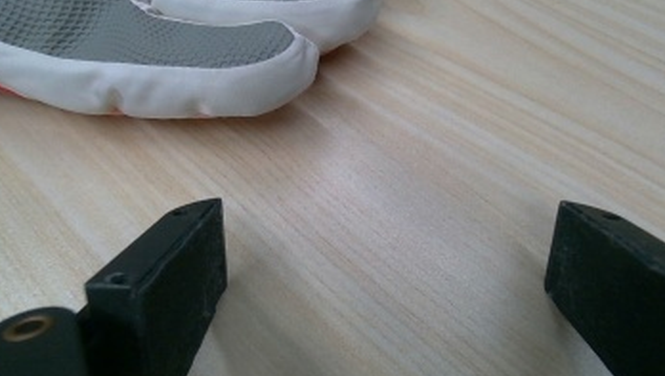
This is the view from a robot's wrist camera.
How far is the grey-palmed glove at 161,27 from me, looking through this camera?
About 11.3 cm.

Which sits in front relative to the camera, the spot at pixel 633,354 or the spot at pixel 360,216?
The spot at pixel 633,354.

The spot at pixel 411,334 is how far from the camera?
About 9.6 cm.

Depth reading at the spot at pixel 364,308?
About 10.0 cm.

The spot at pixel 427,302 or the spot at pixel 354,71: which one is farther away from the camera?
The spot at pixel 354,71.

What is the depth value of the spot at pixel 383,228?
About 11.0 cm.

